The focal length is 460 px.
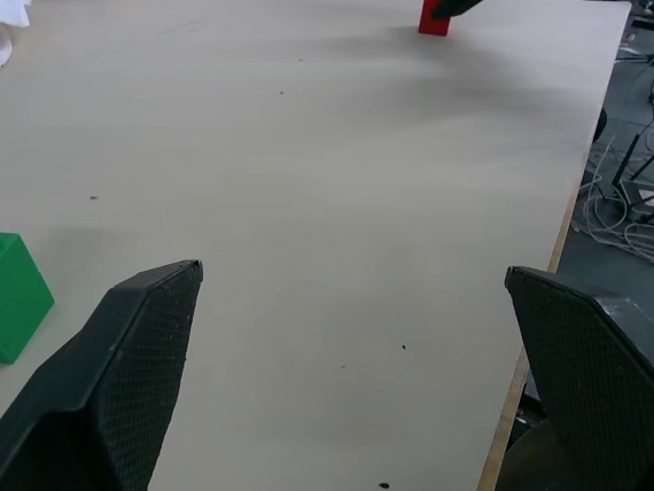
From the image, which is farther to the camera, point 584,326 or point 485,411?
point 485,411

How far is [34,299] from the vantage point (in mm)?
174

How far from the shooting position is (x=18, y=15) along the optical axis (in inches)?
15.20

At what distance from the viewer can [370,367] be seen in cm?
16.6

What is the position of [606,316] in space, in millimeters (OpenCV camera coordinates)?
(44, 11, 71)

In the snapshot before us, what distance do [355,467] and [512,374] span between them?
2.73 inches

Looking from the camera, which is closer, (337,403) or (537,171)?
(337,403)

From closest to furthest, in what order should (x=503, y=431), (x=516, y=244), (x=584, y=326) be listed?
(x=584, y=326), (x=503, y=431), (x=516, y=244)

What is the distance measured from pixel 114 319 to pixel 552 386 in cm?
7.7

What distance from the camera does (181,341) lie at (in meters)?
0.09

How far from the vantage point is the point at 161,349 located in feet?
0.25

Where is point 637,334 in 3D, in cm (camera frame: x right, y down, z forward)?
(4.7, 1.3, 6.7)

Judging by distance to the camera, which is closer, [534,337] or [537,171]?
[534,337]

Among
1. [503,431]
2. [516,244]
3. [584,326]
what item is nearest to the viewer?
[584,326]

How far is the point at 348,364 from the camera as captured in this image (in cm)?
16.7

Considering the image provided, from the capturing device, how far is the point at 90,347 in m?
0.06

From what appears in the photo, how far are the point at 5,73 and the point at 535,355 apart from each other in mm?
457

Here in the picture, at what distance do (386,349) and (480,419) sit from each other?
4.0 centimetres

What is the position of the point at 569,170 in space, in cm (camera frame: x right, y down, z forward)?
(15.0, -4.7, 28.0)

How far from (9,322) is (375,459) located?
138mm

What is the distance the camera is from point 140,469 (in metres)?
0.07

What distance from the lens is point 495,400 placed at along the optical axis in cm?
15.8
